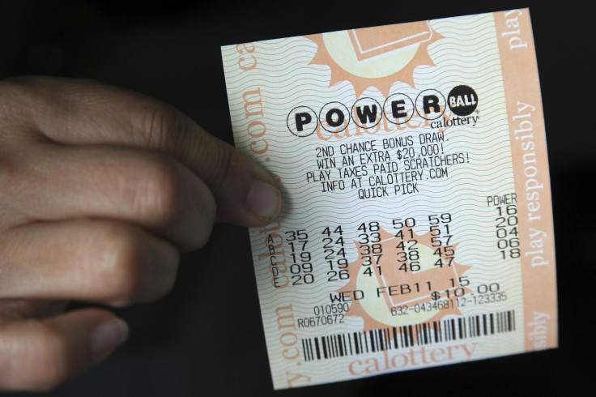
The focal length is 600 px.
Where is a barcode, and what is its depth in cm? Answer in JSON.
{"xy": [407, 336], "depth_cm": 16.8}
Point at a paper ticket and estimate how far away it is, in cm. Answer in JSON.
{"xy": [400, 197], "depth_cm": 15.9}
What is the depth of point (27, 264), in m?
0.135
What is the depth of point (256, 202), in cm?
14.9
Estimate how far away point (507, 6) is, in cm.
16.0
